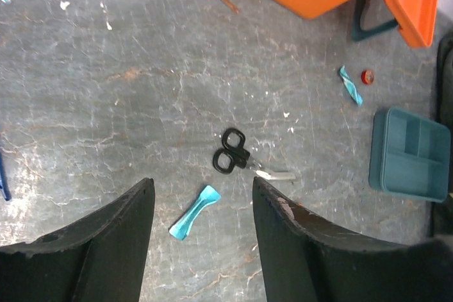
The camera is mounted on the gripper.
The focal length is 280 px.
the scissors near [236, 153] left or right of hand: right
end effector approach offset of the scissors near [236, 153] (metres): 0.152
